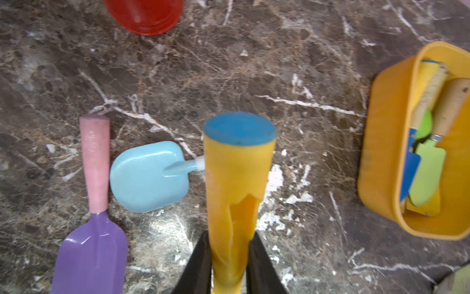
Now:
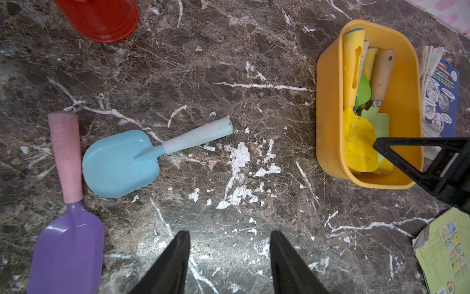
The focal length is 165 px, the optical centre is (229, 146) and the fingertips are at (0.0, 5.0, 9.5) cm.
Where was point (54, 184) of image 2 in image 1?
[80, 188]
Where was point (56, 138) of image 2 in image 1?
[86, 145]
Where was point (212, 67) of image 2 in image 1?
[256, 77]
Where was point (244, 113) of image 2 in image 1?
[283, 133]
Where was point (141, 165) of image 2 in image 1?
[170, 179]
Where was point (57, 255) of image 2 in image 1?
[80, 263]
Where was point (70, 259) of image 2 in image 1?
[93, 269]
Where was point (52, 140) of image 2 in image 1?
[82, 145]
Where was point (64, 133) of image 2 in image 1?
[95, 140]
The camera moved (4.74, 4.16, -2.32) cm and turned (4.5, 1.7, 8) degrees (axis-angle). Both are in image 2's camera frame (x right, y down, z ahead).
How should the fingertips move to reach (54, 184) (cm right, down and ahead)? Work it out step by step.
In image 1: (80, 188)
Lens distortion: small
Corrected for the turn = (80, 188) rotated by (-4.5, -1.7, -8) degrees = (75, 226)
Shift in y = 226 − 184 = 42 px
Pixels from centre = 226 − 146 = 80 px
Depth = (focal length × move down − pixels from centre × move ahead) ÷ shift = (165 × 4.16 − 80 × (-2.32)) ÷ 42 = (686.4 − (-185.6)) ÷ 42 = 872 ÷ 42 = 20.8 cm
Right of the camera ≈ -22.1 cm
Down from the camera ≈ 4.6 cm
From the fingertips = (right, down, depth) − fingertips = (-22.1, 4.6, 20.8) − (0.0, 5.0, 9.5) = (-22.1, -0.4, 11.3) cm
Would the fingertips close on that exact spot? no
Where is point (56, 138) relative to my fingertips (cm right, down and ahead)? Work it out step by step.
In image 1: (86, 145)
Lens distortion: small
Corrected for the turn = (86, 145) rotated by (-4.5, -1.7, -8) degrees = (78, 179)
Shift in y = 179 − 138 = 41 px
Pixels from centre = 179 − 146 = 33 px
Depth = (focal length × move down − pixels from centre × move ahead) ÷ shift = (165 × 4.16 − 33 × (-2.32)) ÷ 41 = (686.4 − (-76.56)) ÷ 41 = 762.96 ÷ 41 = 18.6 cm
Right of the camera = (x − centre x) × depth ÷ focal length = (56 − 229) × 18.6 ÷ 165 = -19.5 cm
Down from the camera = (y − centre y) × depth ÷ focal length = (138 − 146) × 18.6 ÷ 165 = -0.9 cm
From the fingertips = (right, down, depth) − fingertips = (-19.5, -0.9, 18.6) − (0.0, 5.0, 9.5) = (-19.5, -5.9, 9.1) cm
Would the fingertips close on that exact spot? no
